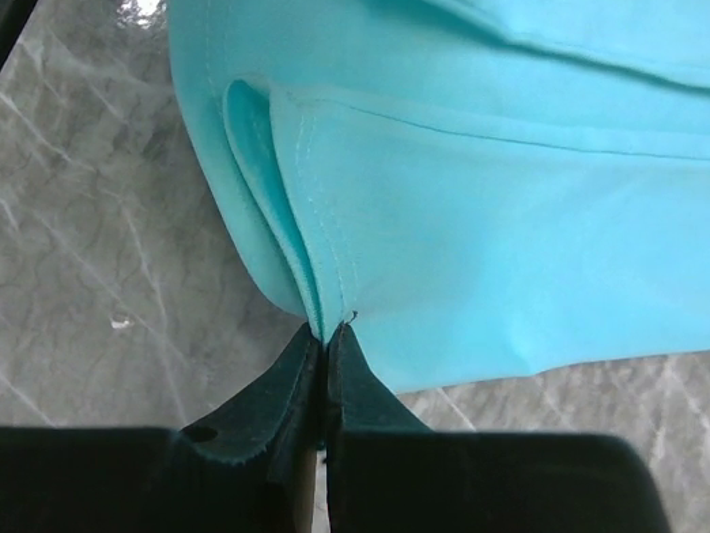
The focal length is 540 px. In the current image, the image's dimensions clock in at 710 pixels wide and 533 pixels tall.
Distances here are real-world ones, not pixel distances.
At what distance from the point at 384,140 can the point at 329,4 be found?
0.05m

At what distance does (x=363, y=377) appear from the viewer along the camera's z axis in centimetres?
10.2

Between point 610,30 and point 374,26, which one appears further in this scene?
point 610,30

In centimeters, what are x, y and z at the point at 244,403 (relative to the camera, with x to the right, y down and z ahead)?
(-1.8, 2.3, 8.9)

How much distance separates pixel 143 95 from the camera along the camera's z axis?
0.19 metres

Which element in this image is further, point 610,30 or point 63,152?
point 610,30

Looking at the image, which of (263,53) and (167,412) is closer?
(263,53)

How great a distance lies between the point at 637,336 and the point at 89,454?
0.26 m

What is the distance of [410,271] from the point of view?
0.21 meters

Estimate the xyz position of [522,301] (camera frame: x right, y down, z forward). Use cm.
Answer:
(7.2, 1.5, 23.0)

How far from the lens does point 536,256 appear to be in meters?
0.23

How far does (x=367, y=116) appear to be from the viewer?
20.1 cm

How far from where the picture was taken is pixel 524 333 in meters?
0.23

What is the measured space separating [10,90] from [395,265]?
0.487 feet

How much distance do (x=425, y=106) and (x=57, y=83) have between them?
0.13 meters

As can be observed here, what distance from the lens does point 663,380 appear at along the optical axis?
11.01 inches

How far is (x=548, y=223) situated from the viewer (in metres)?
0.23
